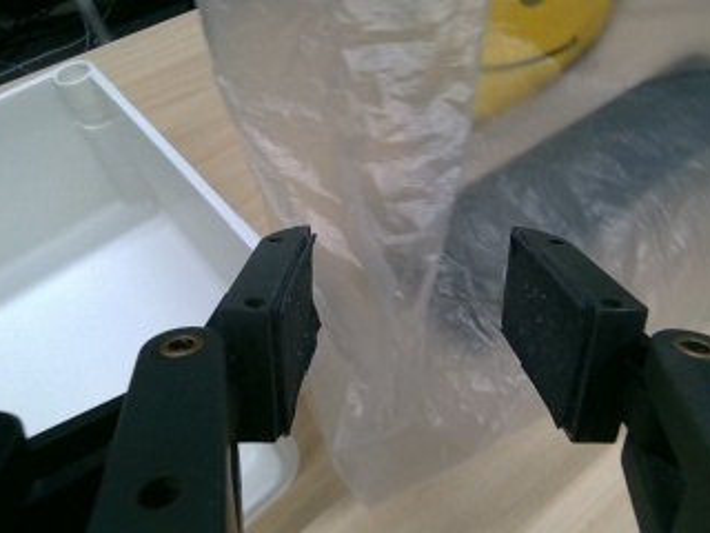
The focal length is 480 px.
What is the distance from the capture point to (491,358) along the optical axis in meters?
0.205

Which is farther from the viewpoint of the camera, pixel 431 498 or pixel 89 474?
pixel 431 498

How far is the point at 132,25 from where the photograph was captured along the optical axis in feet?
5.850

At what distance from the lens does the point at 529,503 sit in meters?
0.178

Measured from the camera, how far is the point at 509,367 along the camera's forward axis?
20.4 cm

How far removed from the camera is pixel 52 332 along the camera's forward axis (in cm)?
24.5

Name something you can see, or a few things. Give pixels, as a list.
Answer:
- grey block (642, 156)
- bag (396, 223)

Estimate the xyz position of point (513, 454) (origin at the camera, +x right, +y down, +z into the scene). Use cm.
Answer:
(6.4, 7.5, 18.9)

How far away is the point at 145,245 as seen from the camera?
0.889ft

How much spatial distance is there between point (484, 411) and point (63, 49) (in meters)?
2.012

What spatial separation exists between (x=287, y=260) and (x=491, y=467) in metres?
0.141

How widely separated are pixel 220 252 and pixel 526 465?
6.06 inches

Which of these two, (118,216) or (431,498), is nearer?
(431,498)

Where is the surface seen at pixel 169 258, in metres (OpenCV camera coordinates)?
(-0.100, -0.004, 0.264)

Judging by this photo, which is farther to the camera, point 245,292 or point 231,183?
point 231,183

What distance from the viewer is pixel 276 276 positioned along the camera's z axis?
0.086 metres

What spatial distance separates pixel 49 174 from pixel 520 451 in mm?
272

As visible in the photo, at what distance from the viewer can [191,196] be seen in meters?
0.198
